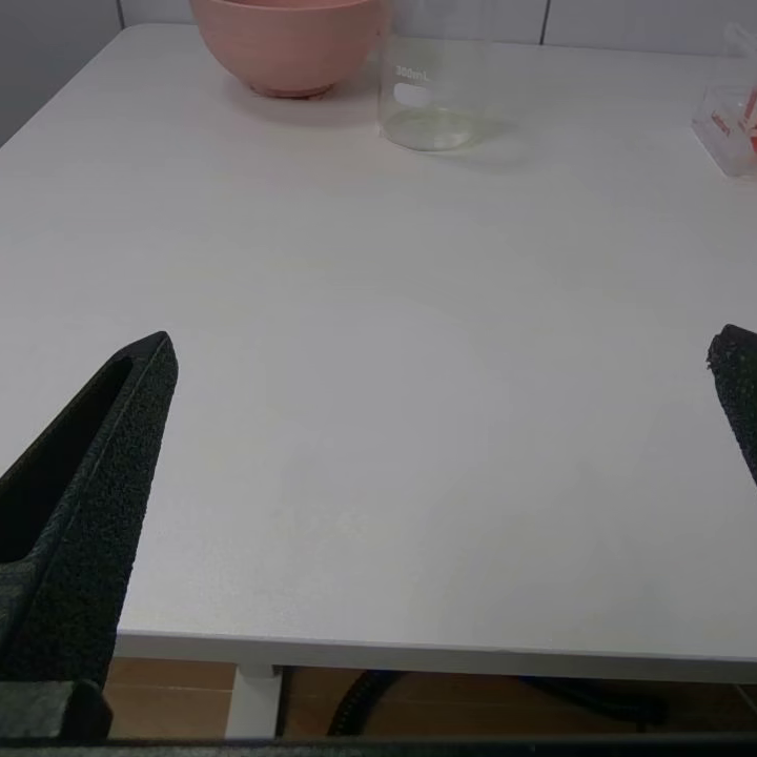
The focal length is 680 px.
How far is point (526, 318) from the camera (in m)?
0.337
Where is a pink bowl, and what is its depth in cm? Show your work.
Pixel: (290, 45)
Endpoints: (208, 48), (370, 48)
Apparent size = 370 − 208 = 162 px
Physical size ≈ 12.0 cm
Distance = focal length × physical size / apparent size = 680 × 12.0 / 162 = 50.4 cm
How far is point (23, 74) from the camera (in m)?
0.691
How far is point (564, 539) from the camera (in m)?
0.245
